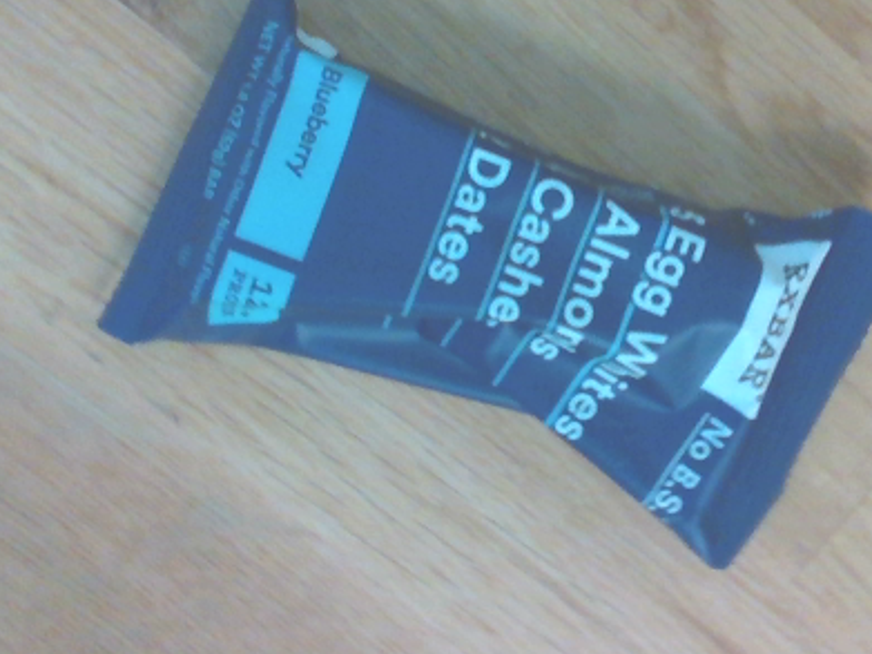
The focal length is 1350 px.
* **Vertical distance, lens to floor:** 23cm
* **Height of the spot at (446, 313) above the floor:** 2cm
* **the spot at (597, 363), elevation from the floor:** 2cm
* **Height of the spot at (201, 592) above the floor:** 0cm
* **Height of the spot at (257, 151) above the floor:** 2cm
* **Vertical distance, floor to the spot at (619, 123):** 0cm
